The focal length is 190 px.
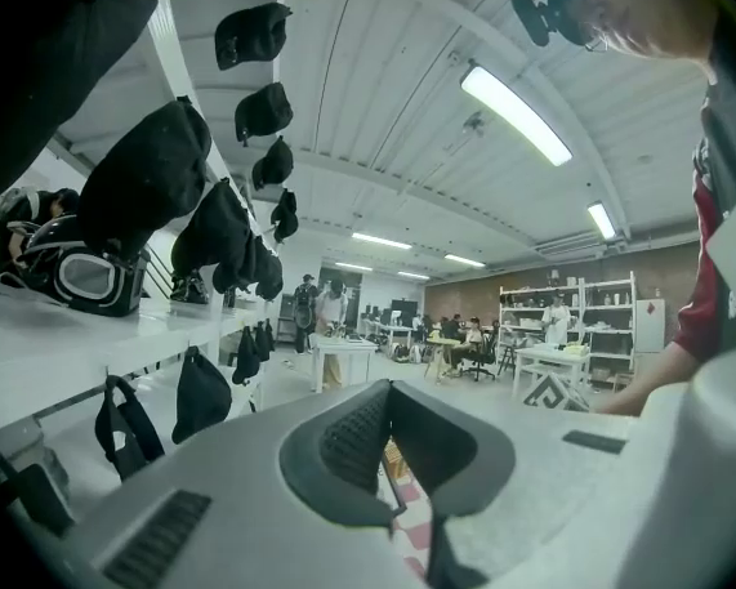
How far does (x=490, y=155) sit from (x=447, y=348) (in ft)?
10.509

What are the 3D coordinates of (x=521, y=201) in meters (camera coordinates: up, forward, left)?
(1.363, 2.170, -2.245)

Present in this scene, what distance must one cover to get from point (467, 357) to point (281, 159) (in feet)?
12.572

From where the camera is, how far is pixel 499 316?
3.977 metres

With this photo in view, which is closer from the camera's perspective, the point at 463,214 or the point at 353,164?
the point at 353,164

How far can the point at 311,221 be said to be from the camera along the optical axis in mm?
3895

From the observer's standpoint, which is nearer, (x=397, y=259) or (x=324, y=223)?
(x=324, y=223)

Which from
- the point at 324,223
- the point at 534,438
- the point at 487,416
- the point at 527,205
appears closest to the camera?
the point at 534,438

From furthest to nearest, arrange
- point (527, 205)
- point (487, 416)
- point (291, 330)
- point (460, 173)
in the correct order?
point (291, 330)
point (527, 205)
point (460, 173)
point (487, 416)

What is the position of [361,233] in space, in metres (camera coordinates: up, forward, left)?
(1.108, 3.437, 0.126)

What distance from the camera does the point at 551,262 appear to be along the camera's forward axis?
3190 millimetres

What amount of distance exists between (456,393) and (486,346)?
1.208 meters

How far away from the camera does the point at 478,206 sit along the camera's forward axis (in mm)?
2590

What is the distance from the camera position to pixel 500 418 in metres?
1.656

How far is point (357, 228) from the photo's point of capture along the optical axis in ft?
13.516

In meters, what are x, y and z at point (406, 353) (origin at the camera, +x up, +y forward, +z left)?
(-1.359, 4.258, -0.865)

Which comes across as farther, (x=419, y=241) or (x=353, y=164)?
(x=419, y=241)

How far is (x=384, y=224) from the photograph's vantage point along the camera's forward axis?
12.293 feet

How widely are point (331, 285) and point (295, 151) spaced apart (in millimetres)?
1726

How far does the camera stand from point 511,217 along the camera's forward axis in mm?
2628

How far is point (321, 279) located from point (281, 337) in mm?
1715

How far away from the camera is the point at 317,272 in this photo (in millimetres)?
4685

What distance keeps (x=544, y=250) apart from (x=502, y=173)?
258.3cm
